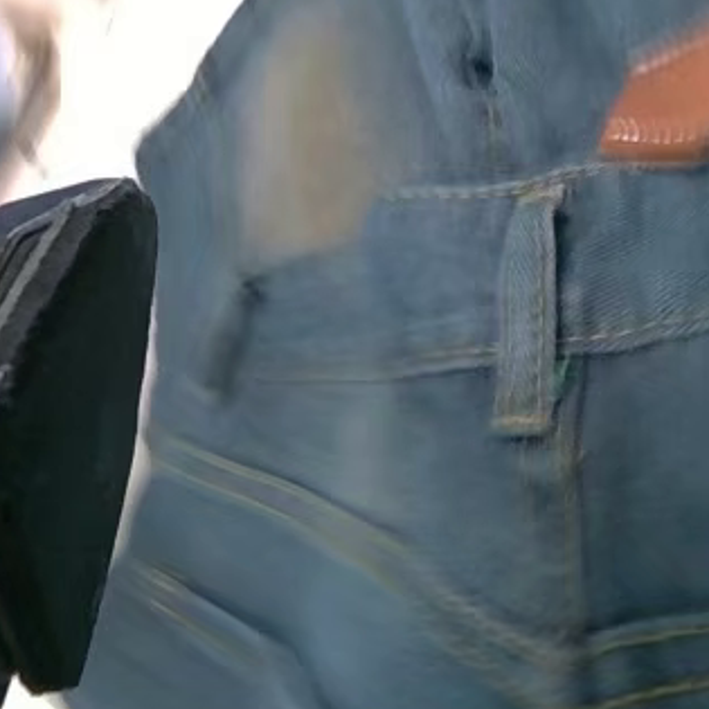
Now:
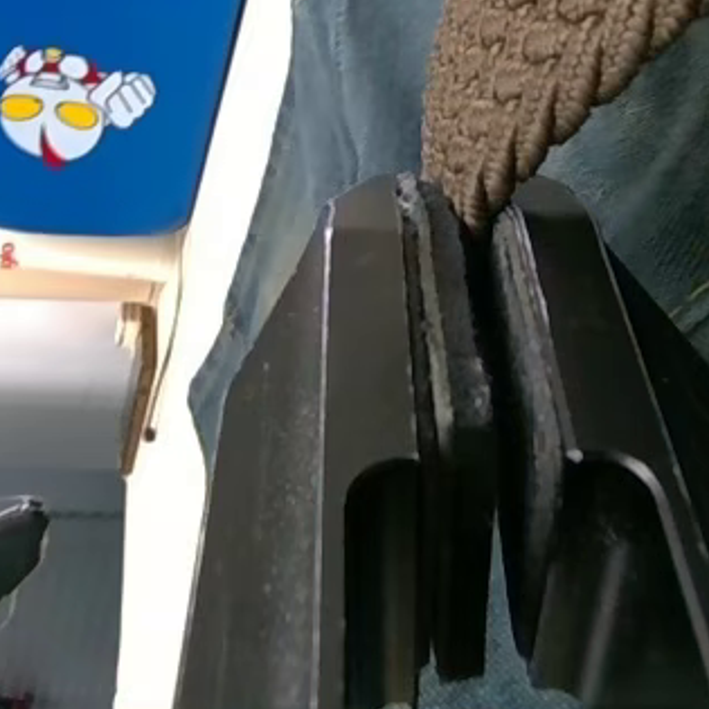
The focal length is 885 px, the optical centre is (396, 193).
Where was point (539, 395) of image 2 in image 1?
on the gripper
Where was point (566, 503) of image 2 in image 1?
on the gripper
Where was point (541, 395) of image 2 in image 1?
on the gripper
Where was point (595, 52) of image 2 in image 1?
moved
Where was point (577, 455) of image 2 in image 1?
on the gripper
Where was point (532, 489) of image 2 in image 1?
on the gripper
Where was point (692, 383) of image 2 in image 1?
on the gripper
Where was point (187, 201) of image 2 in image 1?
out of view
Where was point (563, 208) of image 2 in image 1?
on the gripper
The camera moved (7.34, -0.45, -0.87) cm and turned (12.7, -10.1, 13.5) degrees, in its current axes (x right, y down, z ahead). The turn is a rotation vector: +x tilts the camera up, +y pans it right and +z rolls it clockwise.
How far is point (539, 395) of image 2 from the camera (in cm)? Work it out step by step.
Match in image 1: it moves with the camera, so can't triangulate
Depth ≈ 6.1 cm
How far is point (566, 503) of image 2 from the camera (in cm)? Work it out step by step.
Match in image 1: it moves with the camera, so can't triangulate
Depth ≈ 5.8 cm
